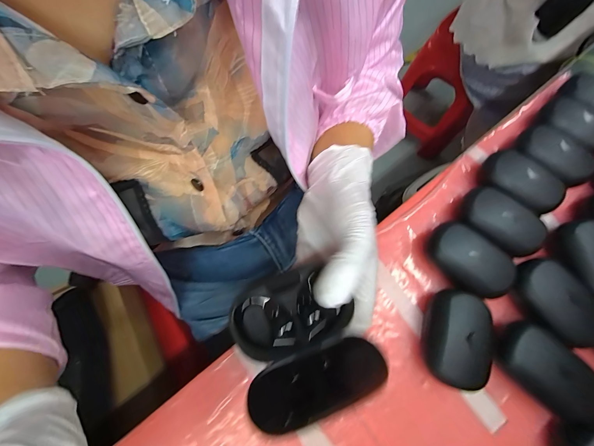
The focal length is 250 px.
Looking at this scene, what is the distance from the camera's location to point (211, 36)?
14.1 centimetres

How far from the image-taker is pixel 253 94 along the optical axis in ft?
0.573

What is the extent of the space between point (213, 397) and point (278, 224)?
0.647 feet

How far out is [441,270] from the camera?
0.888 ft

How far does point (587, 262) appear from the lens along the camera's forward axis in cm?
25.5

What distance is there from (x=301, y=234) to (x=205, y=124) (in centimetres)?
11.3

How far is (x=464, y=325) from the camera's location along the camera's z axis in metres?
0.228

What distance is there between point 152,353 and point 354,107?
0.494 m

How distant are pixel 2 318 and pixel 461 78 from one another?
118.9 cm

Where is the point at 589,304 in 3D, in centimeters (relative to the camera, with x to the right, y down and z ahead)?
(27.8, 7.8, 24.1)

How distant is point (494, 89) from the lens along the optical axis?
81.1cm

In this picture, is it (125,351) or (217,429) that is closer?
(217,429)

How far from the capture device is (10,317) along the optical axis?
203mm

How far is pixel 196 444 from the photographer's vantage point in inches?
8.95

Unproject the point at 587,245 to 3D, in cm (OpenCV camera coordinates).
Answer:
(29.5, 2.3, 25.7)

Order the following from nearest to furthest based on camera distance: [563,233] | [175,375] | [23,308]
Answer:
[23,308] → [563,233] → [175,375]

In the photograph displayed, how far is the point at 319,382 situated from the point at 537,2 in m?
0.923

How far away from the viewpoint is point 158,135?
6.61 inches

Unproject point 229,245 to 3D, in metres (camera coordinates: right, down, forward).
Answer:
(-0.087, 0.029, 0.327)

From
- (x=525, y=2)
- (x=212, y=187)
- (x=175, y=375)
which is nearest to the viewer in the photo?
(x=212, y=187)

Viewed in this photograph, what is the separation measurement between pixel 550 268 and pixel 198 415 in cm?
36.5

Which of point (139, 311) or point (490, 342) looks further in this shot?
point (139, 311)

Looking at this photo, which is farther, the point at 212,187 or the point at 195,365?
the point at 195,365
